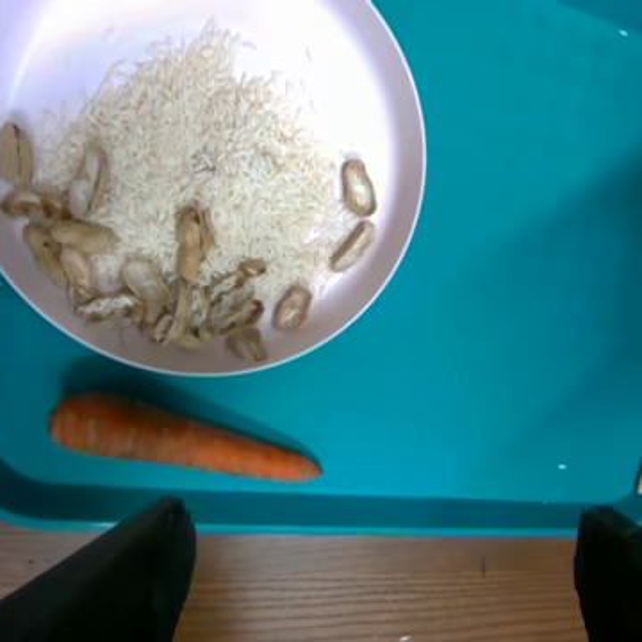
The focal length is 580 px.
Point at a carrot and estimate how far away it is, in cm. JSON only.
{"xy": [106, 427], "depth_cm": 24.7}
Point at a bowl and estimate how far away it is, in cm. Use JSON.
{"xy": [41, 45], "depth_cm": 22.1}
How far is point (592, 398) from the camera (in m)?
0.353
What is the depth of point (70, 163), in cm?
23.2
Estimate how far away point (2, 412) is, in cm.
25.8
